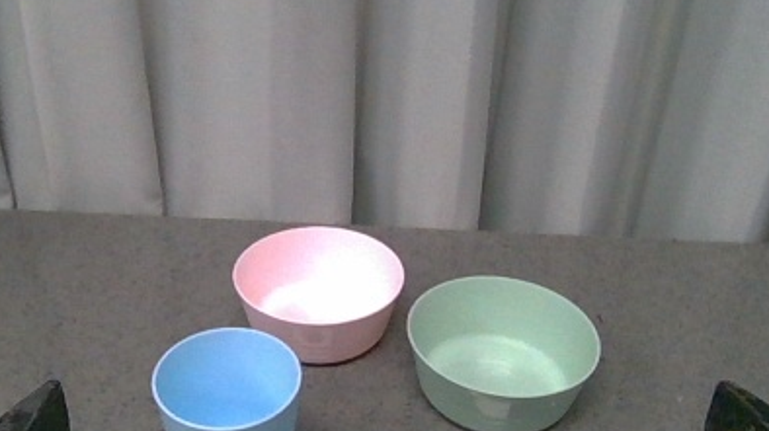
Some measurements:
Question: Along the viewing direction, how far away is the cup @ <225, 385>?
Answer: 44.8 cm

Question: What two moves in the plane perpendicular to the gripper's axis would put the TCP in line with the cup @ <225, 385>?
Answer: 5.6 cm left; 23.3 cm down

